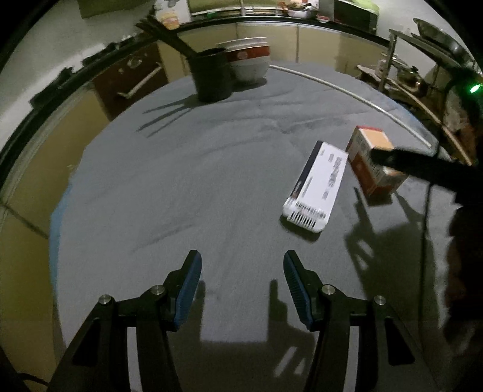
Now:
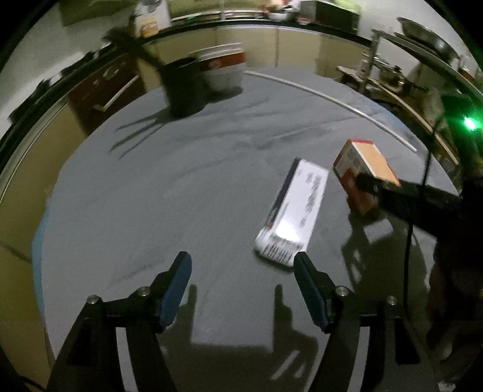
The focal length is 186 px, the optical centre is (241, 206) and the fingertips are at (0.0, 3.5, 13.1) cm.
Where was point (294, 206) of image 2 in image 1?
[317, 181]
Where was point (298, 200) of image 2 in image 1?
[321, 176]
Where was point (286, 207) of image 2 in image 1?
[310, 181]
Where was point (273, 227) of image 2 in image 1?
[299, 197]
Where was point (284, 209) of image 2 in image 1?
[308, 183]
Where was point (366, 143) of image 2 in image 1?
[374, 130]
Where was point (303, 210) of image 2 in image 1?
[326, 184]
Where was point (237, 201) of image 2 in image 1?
[264, 175]
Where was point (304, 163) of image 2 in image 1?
[326, 145]
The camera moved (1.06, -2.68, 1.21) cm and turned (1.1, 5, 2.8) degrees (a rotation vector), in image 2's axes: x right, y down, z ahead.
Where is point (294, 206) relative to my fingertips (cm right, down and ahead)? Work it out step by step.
In image 1: (317, 181)
Lens distortion: too large to triangulate
Depth ≈ 17.6 cm
Right of the camera ≈ 5.2 cm
Down from the camera ≈ 0.0 cm
From the fingertips = (right, down, depth) - fingertips = (5.2, 0.0, 17.6) - (0.0, 3.5, 13.1) = (5.2, -3.5, 4.5) cm
Between the fingers? no
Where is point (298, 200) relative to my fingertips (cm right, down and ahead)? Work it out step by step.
In image 1: (321, 176)
Lens distortion: too large to triangulate
Depth ≈ 18.0 cm
Right of the camera ≈ 5.7 cm
Down from the camera ≈ -0.6 cm
From the fingertips = (right, down, depth) - fingertips = (5.7, -0.6, 18.0) - (0.0, 3.5, 13.1) = (5.7, -4.1, 4.9) cm
Between the fingers? no
